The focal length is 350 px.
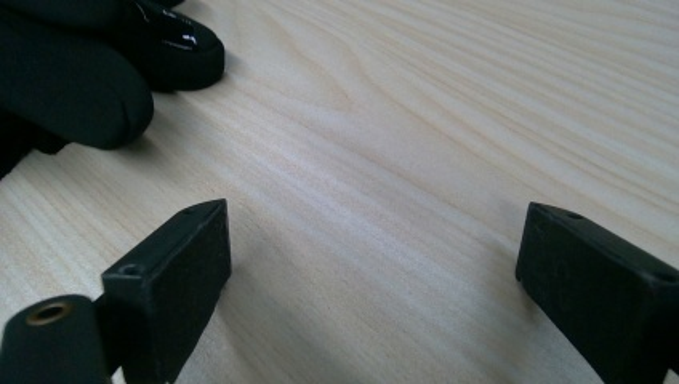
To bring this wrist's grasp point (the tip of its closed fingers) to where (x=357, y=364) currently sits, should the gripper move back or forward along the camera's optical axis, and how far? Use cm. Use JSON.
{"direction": "back", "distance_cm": 2.2}

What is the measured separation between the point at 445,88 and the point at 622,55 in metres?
0.08

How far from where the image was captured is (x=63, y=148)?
12.2cm

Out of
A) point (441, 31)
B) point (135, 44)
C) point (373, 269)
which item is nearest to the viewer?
point (373, 269)

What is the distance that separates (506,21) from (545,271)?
125 millimetres

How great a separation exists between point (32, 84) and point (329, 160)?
9.1 cm

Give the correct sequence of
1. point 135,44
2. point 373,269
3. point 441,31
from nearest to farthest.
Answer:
point 373,269
point 135,44
point 441,31

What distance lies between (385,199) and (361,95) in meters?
0.04

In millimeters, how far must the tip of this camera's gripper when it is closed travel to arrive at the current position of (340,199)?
9

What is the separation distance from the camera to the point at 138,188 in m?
0.12

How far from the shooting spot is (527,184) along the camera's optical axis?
4.58 inches

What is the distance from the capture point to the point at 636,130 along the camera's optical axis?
0.13m

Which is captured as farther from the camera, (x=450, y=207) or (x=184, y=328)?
(x=450, y=207)

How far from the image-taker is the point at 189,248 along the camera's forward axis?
67mm

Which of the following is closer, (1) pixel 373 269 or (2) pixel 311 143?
(1) pixel 373 269

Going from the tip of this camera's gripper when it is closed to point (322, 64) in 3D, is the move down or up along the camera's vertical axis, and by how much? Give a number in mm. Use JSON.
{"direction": "up", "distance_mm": 58}

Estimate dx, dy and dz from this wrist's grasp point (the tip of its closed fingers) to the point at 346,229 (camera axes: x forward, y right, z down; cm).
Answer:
(-0.4, -0.6, 0.5)

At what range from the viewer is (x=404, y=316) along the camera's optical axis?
0.10 m

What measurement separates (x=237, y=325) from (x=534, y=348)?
0.08 metres

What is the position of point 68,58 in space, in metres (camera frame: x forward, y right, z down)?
(0.104, -0.081, -0.040)

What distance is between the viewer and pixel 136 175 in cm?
11.7

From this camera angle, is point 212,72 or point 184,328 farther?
point 212,72

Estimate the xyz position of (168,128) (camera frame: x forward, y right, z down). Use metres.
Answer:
(0.126, -0.062, -0.023)

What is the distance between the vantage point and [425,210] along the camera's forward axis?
0.366ft

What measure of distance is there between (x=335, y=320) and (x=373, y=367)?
0.050 feet

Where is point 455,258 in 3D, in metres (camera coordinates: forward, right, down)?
(0.104, 0.035, 0.020)

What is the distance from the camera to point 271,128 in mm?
126
